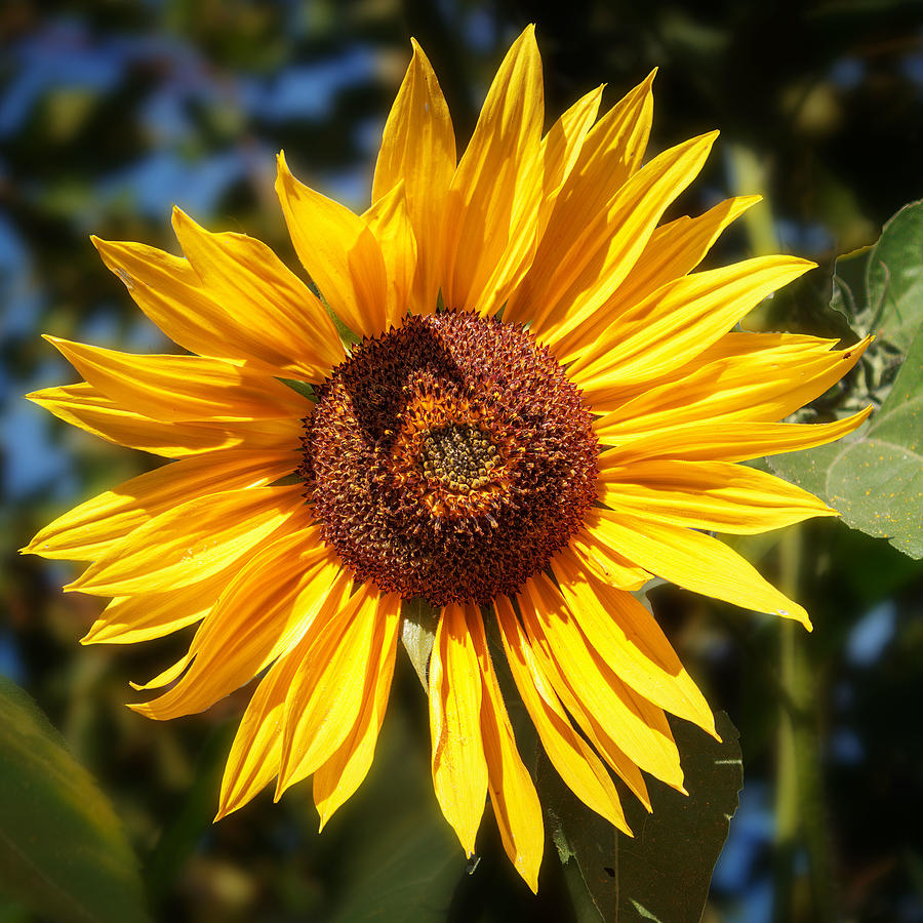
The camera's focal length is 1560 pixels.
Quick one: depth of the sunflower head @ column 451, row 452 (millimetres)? About 297 millimetres from the camera.
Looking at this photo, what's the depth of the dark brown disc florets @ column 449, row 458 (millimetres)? It's 297 millimetres away.
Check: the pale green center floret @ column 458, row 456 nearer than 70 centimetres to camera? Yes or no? Yes
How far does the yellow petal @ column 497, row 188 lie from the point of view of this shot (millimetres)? It's roughly 278 millimetres from the lens.
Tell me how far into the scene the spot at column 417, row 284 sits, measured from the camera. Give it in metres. 0.293 metres.
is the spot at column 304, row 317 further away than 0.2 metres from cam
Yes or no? Yes
